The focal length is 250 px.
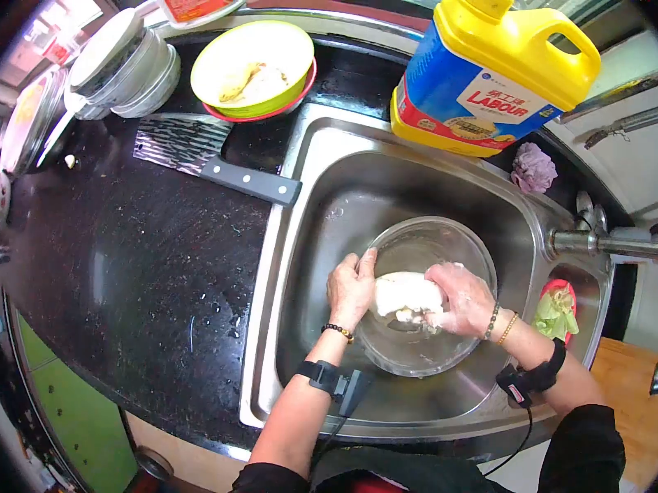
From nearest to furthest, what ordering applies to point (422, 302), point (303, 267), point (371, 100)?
point (371, 100)
point (422, 302)
point (303, 267)

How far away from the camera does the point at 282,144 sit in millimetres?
271

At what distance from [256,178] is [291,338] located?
1.038 ft

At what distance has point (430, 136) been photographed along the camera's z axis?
0.252 m

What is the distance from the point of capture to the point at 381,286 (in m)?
0.363

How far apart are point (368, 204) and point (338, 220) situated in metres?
0.066

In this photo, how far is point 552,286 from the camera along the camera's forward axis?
40.2 cm

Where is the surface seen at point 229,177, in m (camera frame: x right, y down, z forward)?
(-0.108, -0.075, 0.250)

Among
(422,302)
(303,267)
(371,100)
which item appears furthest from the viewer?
(303,267)

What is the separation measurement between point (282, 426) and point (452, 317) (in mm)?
245

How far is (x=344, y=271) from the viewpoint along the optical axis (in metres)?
0.360

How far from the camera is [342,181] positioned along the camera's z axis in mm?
463

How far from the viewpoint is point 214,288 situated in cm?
27.1

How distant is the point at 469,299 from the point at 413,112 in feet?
0.732

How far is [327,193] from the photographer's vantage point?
1.505ft

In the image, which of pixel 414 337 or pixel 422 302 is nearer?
pixel 422 302

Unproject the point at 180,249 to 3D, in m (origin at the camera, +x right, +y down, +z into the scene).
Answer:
(-0.181, 0.002, 0.269)

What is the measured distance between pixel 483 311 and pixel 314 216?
32.3 centimetres

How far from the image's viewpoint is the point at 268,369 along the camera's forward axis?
289 mm

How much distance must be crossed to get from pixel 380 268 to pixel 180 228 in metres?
0.392

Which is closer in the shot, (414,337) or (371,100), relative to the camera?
(371,100)

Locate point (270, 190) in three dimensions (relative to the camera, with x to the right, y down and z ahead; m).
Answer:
(-0.060, -0.057, 0.250)
